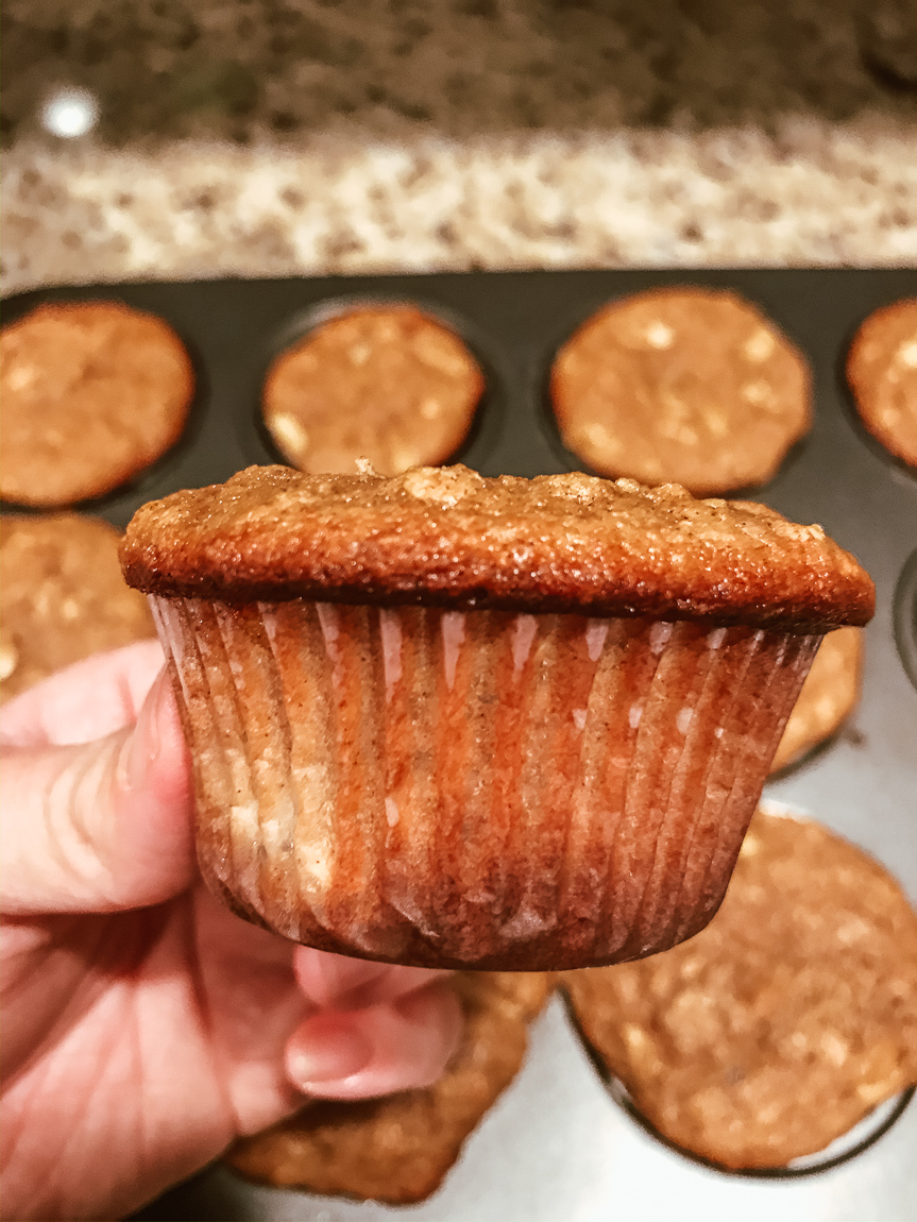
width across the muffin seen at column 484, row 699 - 6.2 centimeters
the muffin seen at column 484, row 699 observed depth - 11.5 centimeters
